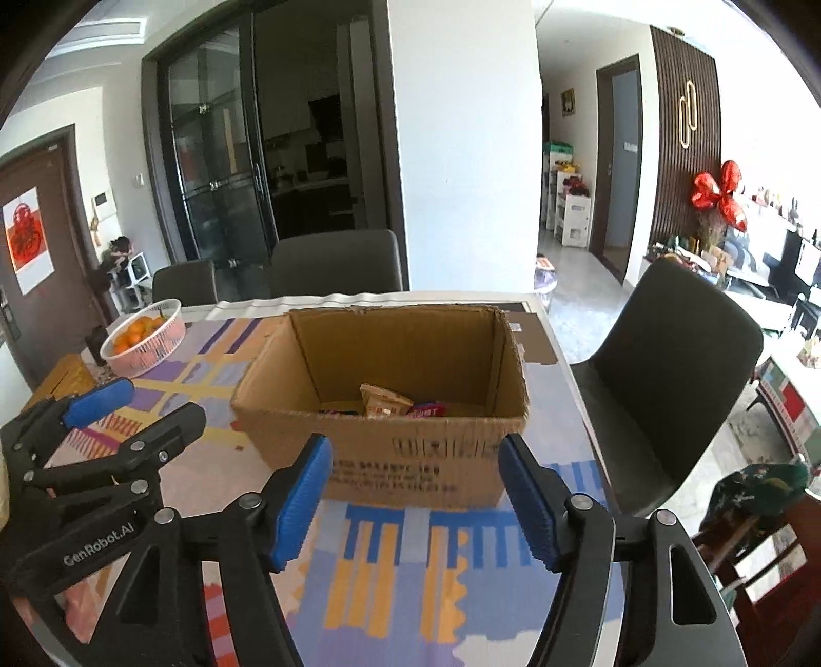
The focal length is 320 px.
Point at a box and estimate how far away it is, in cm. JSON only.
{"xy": [454, 355], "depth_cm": 35.1}
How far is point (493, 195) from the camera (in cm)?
120.8
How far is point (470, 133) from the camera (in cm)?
105.1
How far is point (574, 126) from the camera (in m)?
2.73
